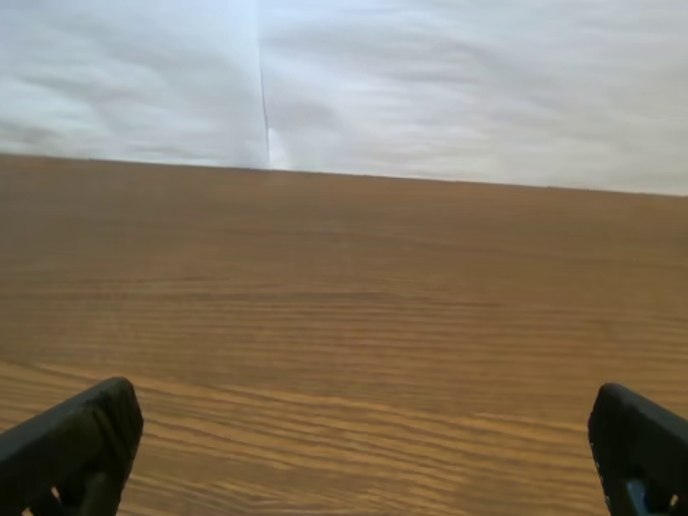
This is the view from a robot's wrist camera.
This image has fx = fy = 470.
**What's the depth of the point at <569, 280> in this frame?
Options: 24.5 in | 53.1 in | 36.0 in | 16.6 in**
16.6 in

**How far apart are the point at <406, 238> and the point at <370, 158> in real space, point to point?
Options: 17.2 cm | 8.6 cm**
17.2 cm

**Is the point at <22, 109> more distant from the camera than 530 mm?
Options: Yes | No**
Yes

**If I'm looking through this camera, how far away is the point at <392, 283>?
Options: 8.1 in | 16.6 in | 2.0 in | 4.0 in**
16.6 in

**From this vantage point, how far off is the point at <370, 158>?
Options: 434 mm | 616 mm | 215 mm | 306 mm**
616 mm

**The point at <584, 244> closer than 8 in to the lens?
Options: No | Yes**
No

